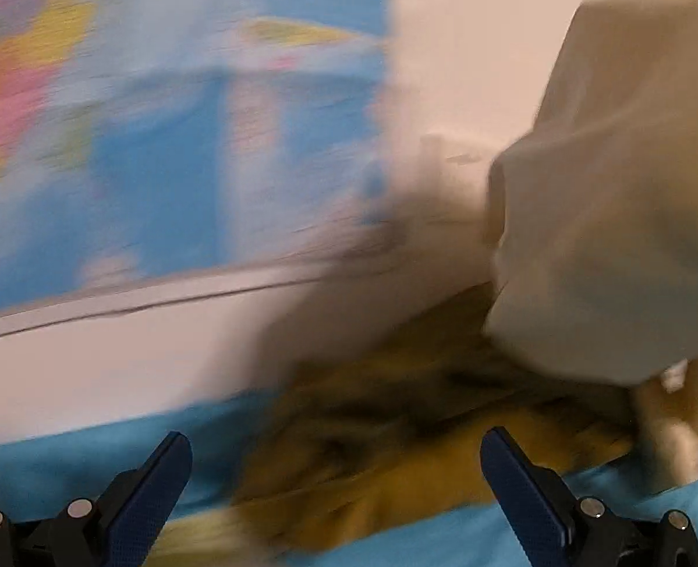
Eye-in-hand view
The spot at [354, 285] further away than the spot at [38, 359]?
yes
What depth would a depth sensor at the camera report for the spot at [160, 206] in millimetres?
226 millimeters
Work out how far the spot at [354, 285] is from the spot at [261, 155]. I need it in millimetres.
140 millimeters
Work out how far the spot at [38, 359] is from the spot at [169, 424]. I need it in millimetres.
122 millimeters
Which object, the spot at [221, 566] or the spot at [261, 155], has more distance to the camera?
the spot at [261, 155]
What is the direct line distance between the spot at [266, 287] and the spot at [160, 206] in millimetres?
106 millimeters
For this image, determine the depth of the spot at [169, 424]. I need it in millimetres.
242 millimeters
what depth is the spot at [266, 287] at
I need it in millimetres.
281 millimeters
